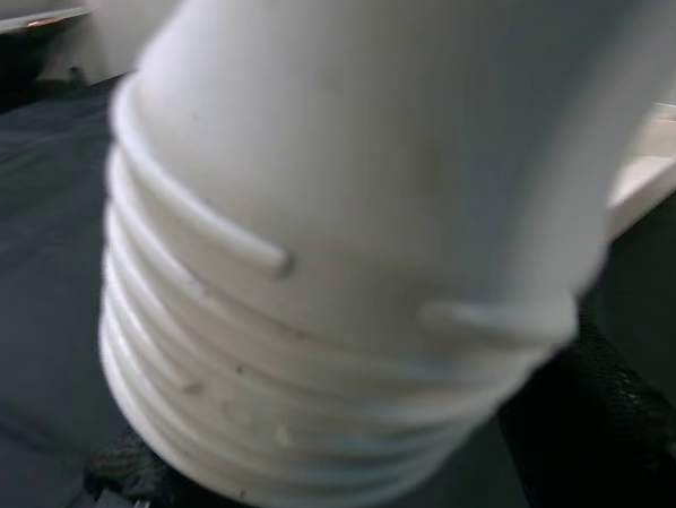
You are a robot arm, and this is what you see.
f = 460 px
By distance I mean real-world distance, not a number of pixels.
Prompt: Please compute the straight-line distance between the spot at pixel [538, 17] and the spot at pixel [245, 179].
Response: 3.4 cm

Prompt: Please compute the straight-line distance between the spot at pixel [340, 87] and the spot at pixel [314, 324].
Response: 2.6 cm

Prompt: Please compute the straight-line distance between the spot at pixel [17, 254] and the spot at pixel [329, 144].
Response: 39.2 cm

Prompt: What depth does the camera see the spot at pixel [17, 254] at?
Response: 35.4 cm

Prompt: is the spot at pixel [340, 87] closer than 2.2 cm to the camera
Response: No

